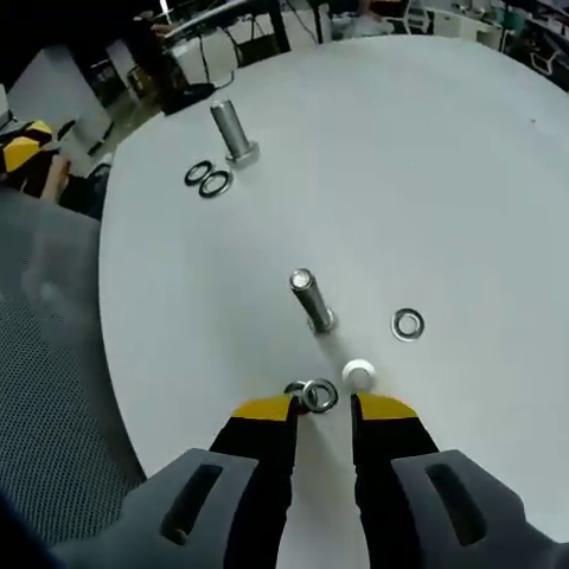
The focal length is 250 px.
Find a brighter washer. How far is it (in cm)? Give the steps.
Position in the image: (358, 373)
Opposite edges: (341, 375), (375, 375)
Apparent size = 375 − 341 = 34 px
Real size ≈ 1.8 cm
Depth = focal length × real size / apparent size = 250 × 1.8 / 34 = 13.2 cm
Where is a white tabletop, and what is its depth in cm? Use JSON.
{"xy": [487, 178], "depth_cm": 16.9}
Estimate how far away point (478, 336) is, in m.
0.126
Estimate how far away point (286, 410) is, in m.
0.090
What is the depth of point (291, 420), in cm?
8.4
